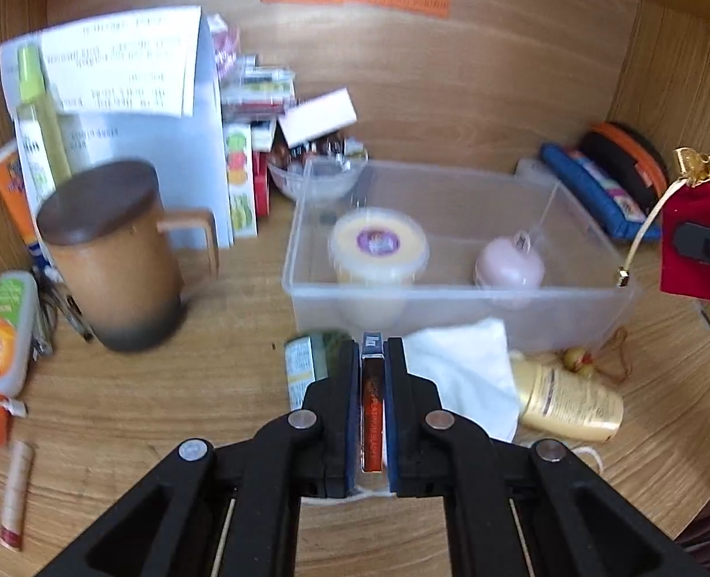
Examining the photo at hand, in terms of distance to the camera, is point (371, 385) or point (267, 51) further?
point (267, 51)

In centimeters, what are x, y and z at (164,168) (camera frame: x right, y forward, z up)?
(-16.4, 25.9, 9.9)

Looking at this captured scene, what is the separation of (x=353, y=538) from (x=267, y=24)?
44.0cm

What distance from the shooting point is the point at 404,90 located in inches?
14.68

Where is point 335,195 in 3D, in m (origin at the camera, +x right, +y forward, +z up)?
(-0.019, 0.336, 0.090)

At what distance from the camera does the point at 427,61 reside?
349mm

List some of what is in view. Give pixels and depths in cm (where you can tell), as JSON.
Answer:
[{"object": "clear bin", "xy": [577, 210]}, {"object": "slim orange packet", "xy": [372, 416], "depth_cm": 10.3}, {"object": "counter", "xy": [171, 407], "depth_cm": 20.5}]

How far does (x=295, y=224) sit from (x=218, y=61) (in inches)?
6.34

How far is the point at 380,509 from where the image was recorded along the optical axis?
0.175 m

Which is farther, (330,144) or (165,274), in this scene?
(330,144)

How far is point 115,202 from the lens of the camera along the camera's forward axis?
0.542ft

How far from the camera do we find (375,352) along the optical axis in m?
0.116

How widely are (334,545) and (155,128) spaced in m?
0.314

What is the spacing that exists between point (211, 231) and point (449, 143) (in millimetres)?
348

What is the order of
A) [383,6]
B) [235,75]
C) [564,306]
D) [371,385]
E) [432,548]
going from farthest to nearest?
[383,6] > [235,75] > [564,306] > [432,548] > [371,385]

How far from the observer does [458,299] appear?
0.201 meters

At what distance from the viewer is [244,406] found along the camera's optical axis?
0.215 m

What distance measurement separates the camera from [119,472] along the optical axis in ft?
0.543
